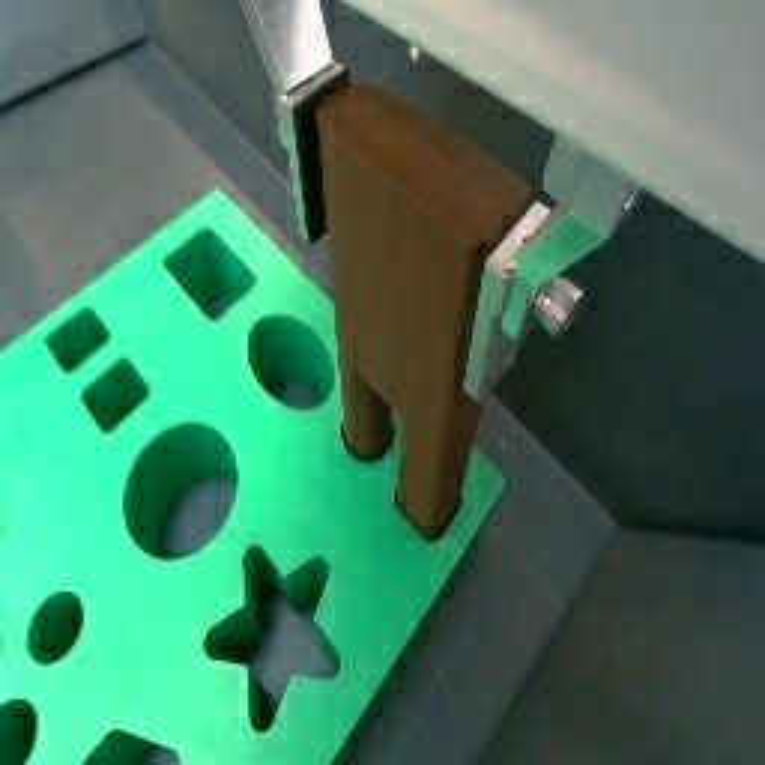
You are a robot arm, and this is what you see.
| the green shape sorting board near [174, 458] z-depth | 24.5 centimeters. |
